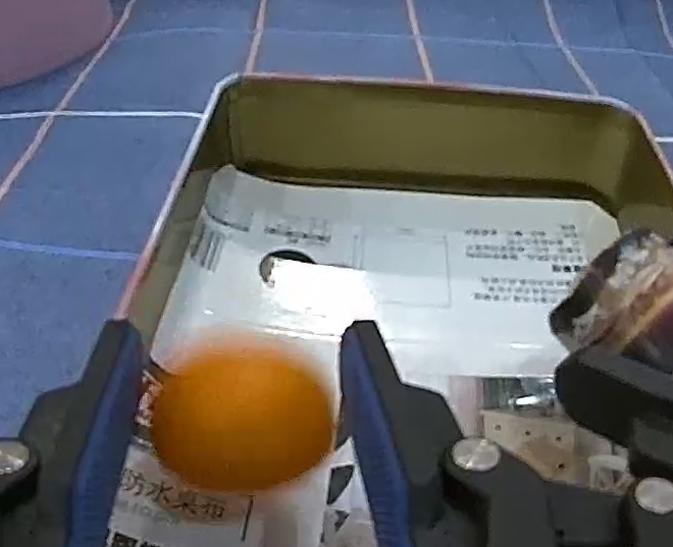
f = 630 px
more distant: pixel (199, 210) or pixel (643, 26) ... Pixel (643, 26).
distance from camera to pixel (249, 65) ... 29.4 cm.
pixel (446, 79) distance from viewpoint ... 29.5 cm.
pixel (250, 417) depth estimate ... 10.2 cm.
